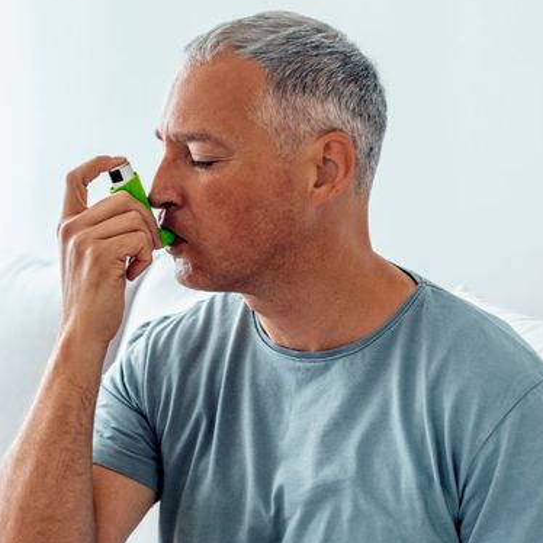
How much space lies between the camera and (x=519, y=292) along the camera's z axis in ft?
5.82

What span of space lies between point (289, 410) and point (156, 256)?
81 centimetres

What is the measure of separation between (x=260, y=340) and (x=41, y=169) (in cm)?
162

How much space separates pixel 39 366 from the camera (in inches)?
84.8

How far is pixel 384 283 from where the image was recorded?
1.32 metres

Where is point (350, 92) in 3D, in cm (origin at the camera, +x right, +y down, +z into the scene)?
(8, -18, 134)

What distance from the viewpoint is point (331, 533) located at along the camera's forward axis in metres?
1.26

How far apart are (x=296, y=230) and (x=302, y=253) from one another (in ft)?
0.08

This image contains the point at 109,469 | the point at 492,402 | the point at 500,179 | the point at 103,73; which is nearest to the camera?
the point at 492,402

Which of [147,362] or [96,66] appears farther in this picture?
[96,66]

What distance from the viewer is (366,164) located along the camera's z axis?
1.37 metres

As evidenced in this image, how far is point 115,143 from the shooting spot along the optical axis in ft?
8.57

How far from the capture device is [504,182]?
5.85 feet

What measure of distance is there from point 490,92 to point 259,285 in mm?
620

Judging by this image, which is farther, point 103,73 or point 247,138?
point 103,73

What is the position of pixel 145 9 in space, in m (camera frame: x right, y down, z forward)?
(-0.24, -0.51, 2.52)

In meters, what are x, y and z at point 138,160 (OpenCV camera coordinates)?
(-0.26, -0.21, 2.52)

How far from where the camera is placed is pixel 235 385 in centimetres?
139

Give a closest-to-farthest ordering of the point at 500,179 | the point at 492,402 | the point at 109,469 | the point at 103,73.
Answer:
the point at 492,402, the point at 109,469, the point at 500,179, the point at 103,73

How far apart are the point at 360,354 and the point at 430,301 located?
87mm

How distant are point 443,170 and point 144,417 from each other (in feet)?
2.16

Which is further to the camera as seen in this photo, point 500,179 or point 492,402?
point 500,179

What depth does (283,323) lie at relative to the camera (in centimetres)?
135
